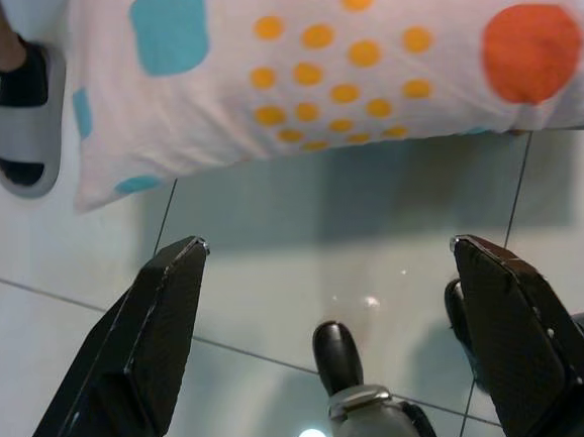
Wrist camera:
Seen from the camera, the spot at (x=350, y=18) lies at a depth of 23.4 cm.
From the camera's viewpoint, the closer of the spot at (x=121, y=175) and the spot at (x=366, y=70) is the spot at (x=366, y=70).
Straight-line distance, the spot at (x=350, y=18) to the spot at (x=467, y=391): 67.1 cm.
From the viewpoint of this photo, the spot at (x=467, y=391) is 69.6 cm away.
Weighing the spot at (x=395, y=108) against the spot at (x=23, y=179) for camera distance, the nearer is the spot at (x=395, y=108).
